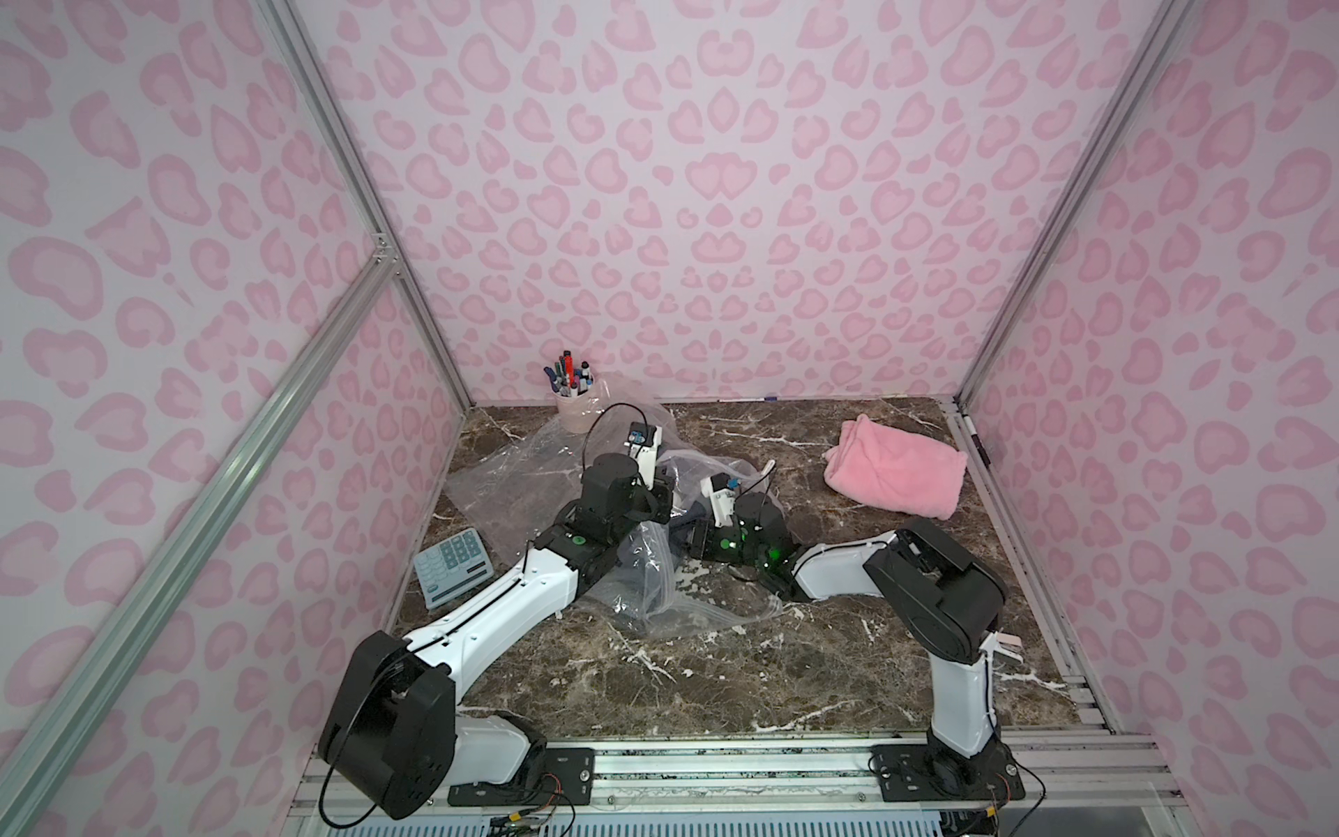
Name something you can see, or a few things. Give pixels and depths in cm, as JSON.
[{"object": "pink fluffy blanket", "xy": [883, 466], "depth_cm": 106.2}]
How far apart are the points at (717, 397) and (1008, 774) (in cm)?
87.2
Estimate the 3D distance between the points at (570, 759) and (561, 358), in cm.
72.8
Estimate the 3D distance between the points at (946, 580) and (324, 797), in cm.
57.7
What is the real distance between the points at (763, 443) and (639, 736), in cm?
62.4
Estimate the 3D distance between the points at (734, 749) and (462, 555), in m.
0.578
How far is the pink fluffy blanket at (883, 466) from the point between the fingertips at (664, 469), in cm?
48.7
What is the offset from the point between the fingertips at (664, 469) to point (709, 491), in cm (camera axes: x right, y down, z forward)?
7.3, 3.9, 3.8
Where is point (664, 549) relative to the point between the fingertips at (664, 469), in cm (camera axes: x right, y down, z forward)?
0.1, 12.0, -4.5
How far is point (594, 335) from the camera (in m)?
1.134
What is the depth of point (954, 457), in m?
1.058
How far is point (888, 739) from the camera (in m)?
0.796
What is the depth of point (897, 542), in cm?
58.8
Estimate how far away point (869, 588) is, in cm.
60.2
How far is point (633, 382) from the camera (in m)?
1.219
